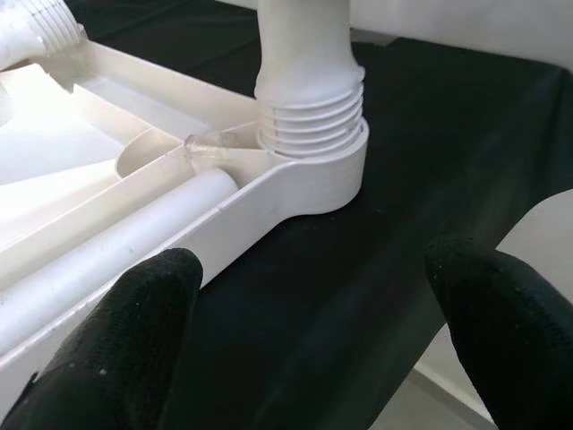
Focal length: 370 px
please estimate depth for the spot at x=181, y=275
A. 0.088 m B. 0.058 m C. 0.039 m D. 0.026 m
A.
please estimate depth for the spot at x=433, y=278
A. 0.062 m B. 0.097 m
B.
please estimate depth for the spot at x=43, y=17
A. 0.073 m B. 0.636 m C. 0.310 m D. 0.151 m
C.
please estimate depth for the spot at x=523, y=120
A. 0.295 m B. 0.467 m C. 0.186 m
A.
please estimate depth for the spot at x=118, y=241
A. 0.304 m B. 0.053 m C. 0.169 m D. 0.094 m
C.
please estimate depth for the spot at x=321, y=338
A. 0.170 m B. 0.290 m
A.
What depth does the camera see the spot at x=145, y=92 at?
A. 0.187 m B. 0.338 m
B.
